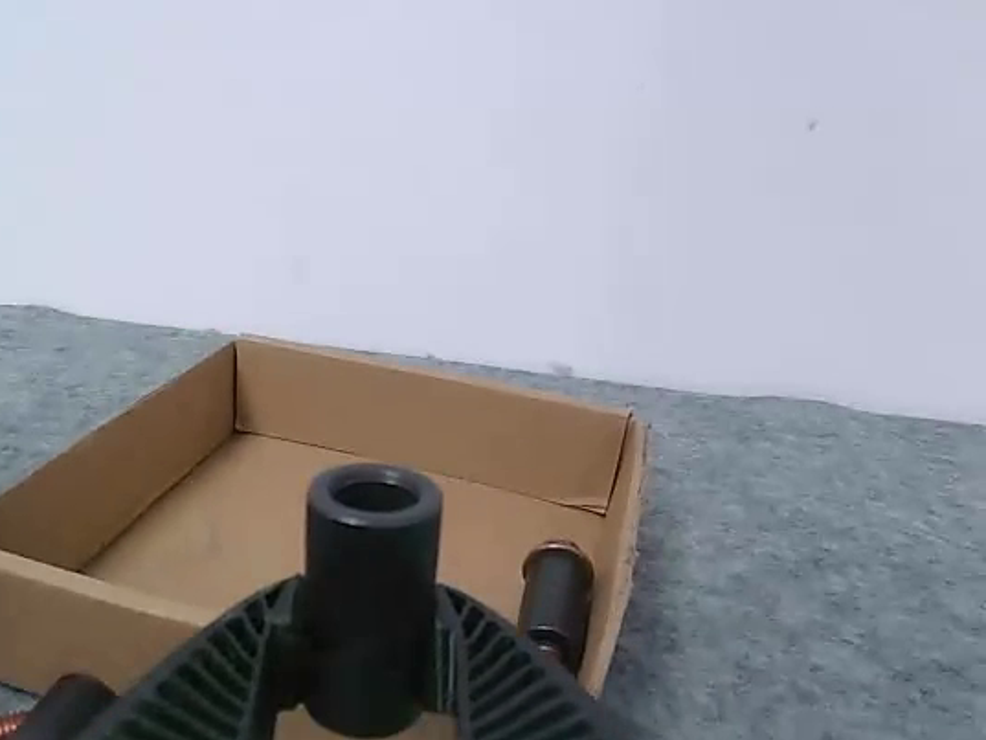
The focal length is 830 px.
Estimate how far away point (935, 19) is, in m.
0.334
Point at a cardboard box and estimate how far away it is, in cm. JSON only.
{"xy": [89, 476], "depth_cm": 24.2}
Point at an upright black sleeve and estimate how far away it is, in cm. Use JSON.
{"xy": [371, 544], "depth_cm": 10.3}
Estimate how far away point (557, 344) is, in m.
0.419
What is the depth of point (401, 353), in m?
0.438
